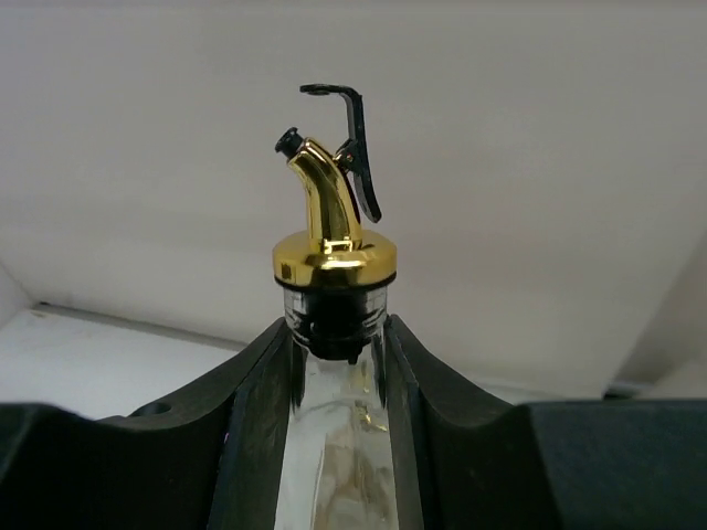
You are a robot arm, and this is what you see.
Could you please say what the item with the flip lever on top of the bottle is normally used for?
It is normally used to pour liquids such as oil or vinegar in a controlled way.

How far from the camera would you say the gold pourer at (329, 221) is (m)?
0.125

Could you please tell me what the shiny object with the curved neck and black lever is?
A bottle pourer spout

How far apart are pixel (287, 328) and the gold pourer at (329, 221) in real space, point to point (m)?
0.036

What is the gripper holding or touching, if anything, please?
The gripper is holding a clear glass bottle by its neck.

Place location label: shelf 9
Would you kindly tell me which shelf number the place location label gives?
Shelf 9

